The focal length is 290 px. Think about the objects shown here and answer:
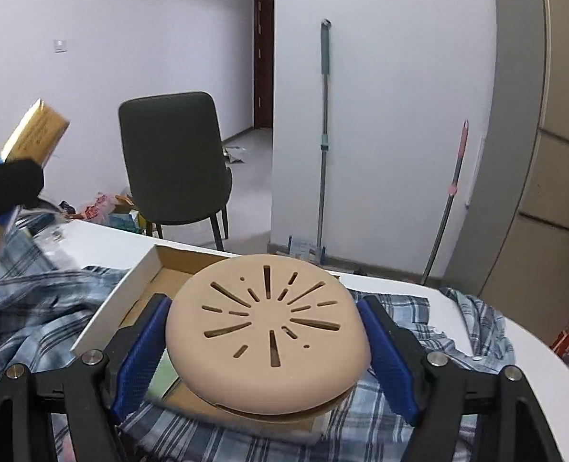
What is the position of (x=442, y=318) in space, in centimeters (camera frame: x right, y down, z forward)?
(20.8, 11.5, 33.2)

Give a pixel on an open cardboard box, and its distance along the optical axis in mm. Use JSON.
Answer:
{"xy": [129, 289], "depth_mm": 305}

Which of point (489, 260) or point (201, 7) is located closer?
point (489, 260)

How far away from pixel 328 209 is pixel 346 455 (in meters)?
1.255

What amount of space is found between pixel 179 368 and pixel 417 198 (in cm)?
132.4

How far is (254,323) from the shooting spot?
10.4 cm

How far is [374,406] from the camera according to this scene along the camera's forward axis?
9.32 inches

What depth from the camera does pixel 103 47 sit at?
1.408 metres

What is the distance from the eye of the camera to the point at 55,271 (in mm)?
283

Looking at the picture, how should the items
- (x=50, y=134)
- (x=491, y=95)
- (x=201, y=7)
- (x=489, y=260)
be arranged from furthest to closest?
(x=201, y=7) → (x=491, y=95) → (x=489, y=260) → (x=50, y=134)

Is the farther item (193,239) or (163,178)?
(193,239)

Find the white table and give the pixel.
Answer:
[556,364]

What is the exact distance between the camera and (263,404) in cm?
7.8

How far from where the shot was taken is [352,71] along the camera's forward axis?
1050 millimetres

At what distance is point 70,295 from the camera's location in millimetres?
275

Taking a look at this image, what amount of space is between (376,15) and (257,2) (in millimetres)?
3157

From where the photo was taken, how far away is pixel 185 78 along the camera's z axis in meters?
2.390

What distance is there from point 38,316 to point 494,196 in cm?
123.9

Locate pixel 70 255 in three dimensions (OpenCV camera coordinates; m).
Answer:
(-0.352, 0.044, 0.393)
